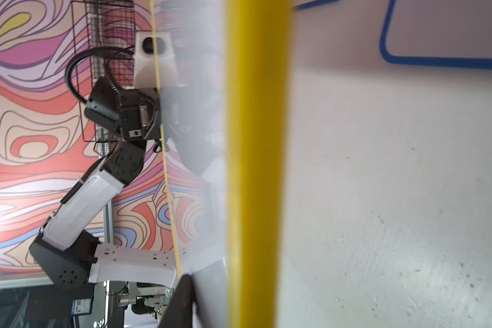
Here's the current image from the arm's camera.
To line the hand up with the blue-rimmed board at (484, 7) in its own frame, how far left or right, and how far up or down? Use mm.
right by 169 millimeters / up by 90 millimeters

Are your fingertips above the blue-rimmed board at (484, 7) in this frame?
no

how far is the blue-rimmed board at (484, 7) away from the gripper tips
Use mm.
approx. 224 millimeters

